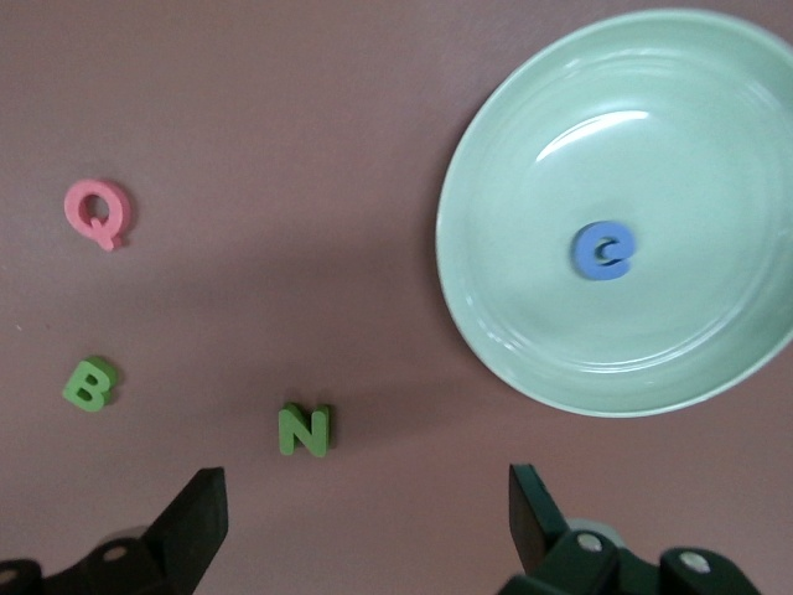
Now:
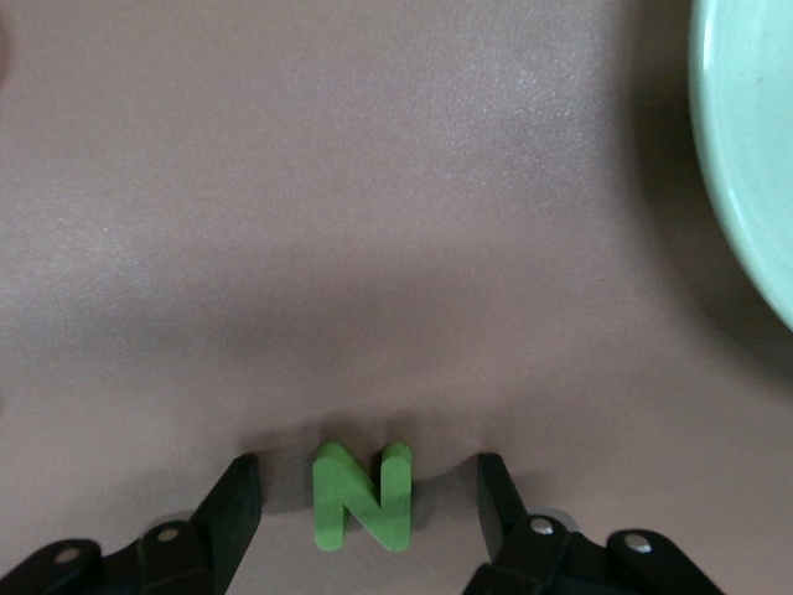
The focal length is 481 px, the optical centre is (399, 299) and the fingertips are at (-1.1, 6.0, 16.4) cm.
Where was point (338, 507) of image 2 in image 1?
[291, 434]
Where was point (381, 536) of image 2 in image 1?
[312, 449]
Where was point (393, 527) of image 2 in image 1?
[318, 445]
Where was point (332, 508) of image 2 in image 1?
[288, 434]
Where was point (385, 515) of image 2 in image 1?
[314, 439]
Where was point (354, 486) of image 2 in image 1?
[299, 424]
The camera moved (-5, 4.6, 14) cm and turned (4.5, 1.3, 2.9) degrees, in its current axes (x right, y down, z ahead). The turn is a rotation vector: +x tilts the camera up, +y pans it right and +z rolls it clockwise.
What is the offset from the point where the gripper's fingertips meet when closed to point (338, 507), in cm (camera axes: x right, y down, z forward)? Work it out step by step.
In image 1: (291, 434)
Lens distortion: small
With the camera's turn undone = (291, 434) rotated by (-4.5, -1.3, -2.9) degrees = (285, 482)
Disparity in x = 285 - 338 = -53 px
Pixels from centre = 285 - 399 = -114 px
Depth = (focal length × move right - pixels from centre × move ahead) / disparity = (481 × (-5) - (-114) × 14) / (-53) = (-2405 - (-1596)) / (-53) = -809 / (-53) = 15.3 cm
Right of the camera = (x - centre x) × depth / focal length = (338 - 399) × 15.3 / 481 = -1.9 cm
Down from the camera = (y - centre y) × depth / focal length = (507 - 299) × 15.3 / 481 = 6.6 cm
From the fingertips = (right, down, depth) - fingertips = (-1.9, 6.6, 15.3) - (-1.1, 6.0, 16.4) = (-0.8, 0.6, -1.1) cm
Is that point where the fingertips would close? yes
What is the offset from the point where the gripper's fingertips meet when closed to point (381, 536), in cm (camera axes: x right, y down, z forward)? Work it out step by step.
In image 1: (312, 449)
Lens distortion: small
With the camera's turn undone = (312, 449) rotated by (-4.5, -1.3, -2.9) degrees = (307, 497)
Disparity in x = 307 - 381 = -74 px
Pixels from centre = 307 - 399 = -92 px
Depth = (focal length × move right - pixels from centre × move ahead) / disparity = (481 × (-5) - (-92) × 14) / (-74) = (-2405 - (-1288)) / (-74) = -1117 / (-74) = 15.1 cm
Right of the camera = (x - centre x) × depth / focal length = (381 - 399) × 15.1 / 481 = -0.6 cm
Down from the camera = (y - centre y) × depth / focal length = (536 - 299) × 15.1 / 481 = 7.4 cm
From the fingertips = (right, down, depth) - fingertips = (-0.6, 7.4, 15.1) - (-1.1, 6.0, 16.4) = (0.5, 1.4, -1.3) cm
Is that point where the fingertips would close? maybe
